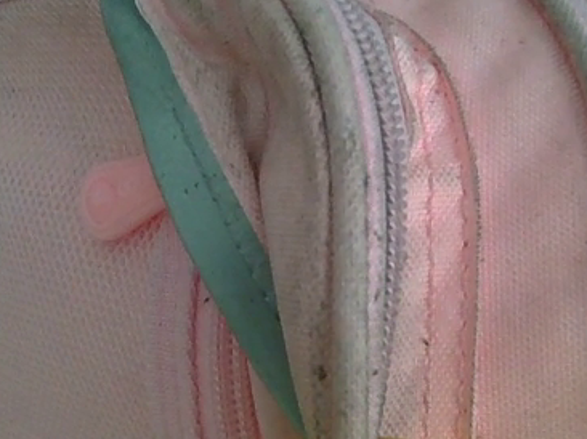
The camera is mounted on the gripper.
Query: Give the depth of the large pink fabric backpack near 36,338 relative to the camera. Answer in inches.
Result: 4.4 in
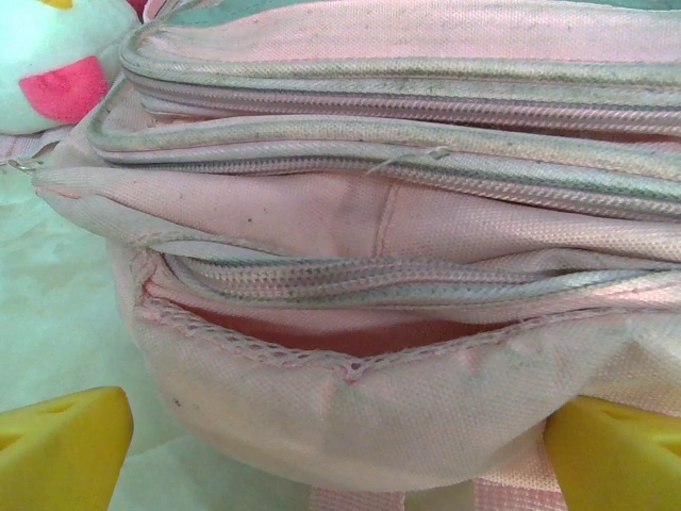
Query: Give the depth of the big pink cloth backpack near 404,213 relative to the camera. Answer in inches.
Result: 3.9 in
